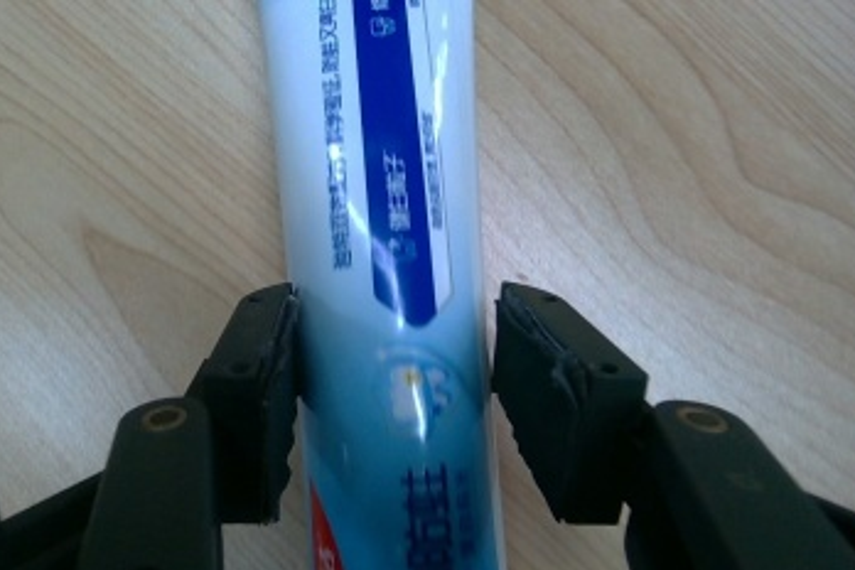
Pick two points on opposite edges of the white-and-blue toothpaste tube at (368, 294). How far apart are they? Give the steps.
Actual span ≈ 3.1 cm
Edges: (299, 299), (481, 288)
Apparent span = √((481 - 299)² + (299 - 288)²) = 182 px
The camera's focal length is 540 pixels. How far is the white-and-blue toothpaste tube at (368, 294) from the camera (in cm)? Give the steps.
Depth = focal length × actual span / apparent span = 540 × 3.1 / 182 = 9.2 cm
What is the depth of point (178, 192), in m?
0.135
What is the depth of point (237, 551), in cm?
12.7
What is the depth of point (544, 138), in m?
0.129
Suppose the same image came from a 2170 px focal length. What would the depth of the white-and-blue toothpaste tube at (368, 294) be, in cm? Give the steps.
Depth = focal length × actual span / apparent span = 2170 × 3.1 / 182 = 37.0 cm
